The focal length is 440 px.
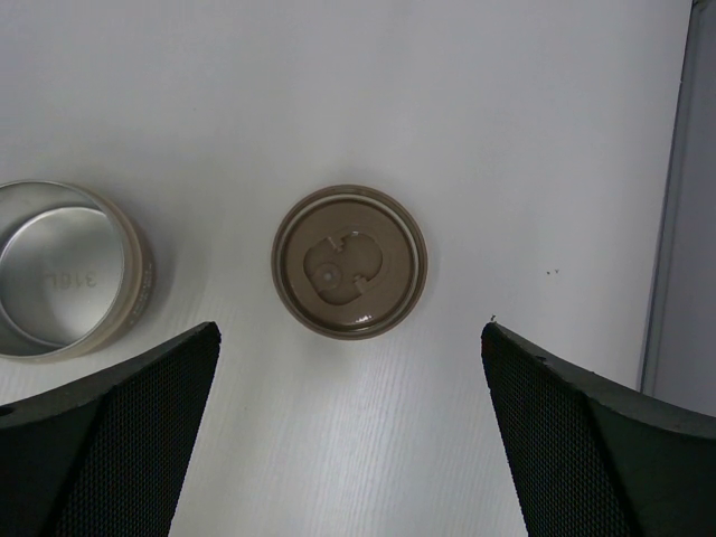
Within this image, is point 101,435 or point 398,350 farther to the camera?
point 398,350

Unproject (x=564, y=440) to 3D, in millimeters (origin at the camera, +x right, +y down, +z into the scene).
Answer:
(44, 36, 92)

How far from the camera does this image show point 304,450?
319 mm

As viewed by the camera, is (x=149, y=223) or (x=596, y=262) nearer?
(x=149, y=223)

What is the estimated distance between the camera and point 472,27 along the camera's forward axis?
0.380m

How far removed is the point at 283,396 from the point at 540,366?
0.249 meters

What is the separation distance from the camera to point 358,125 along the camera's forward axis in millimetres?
356

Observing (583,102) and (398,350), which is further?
(583,102)

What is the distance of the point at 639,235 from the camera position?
0.375 metres

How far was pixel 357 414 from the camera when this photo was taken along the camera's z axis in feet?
1.072

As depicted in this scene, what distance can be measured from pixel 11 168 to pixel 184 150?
0.123 metres

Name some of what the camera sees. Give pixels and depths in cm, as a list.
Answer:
- lid [349, 261]: 33.2 cm

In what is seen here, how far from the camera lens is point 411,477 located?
1.068 ft

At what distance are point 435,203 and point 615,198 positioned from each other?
0.162m

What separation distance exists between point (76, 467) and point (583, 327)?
1.208ft

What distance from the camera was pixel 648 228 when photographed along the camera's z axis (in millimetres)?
377

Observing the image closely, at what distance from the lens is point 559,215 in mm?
368

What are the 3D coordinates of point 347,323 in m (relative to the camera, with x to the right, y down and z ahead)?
(-0.008, 0.038, 0.324)
